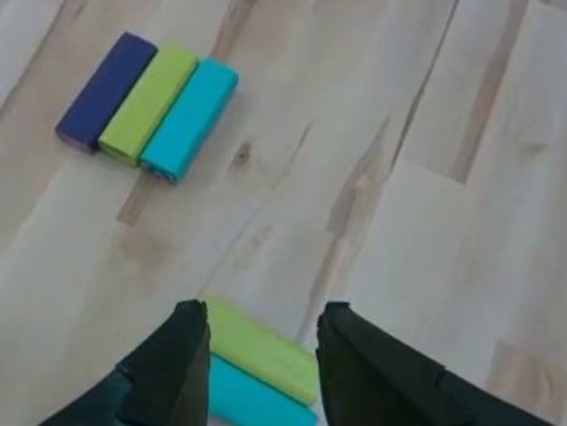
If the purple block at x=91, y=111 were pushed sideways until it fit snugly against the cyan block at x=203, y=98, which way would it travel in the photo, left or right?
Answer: right
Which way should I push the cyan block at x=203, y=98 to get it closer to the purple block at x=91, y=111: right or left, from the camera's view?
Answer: left
